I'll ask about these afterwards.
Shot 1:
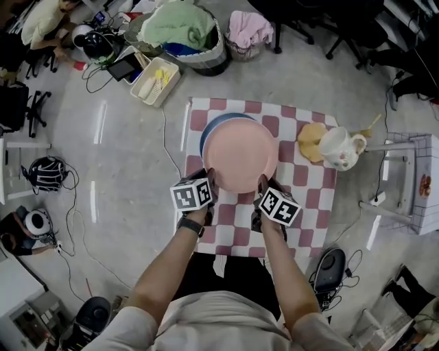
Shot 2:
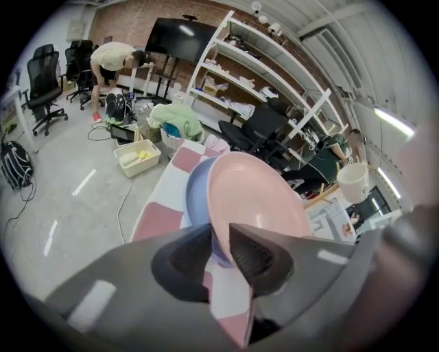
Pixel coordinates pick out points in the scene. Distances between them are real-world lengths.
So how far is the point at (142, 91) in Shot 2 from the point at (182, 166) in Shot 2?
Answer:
117.3 inches
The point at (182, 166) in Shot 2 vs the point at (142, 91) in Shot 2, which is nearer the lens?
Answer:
the point at (182, 166) in Shot 2
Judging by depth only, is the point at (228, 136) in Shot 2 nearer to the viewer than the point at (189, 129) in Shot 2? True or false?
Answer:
false
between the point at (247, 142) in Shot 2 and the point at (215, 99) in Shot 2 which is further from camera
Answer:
the point at (215, 99) in Shot 2
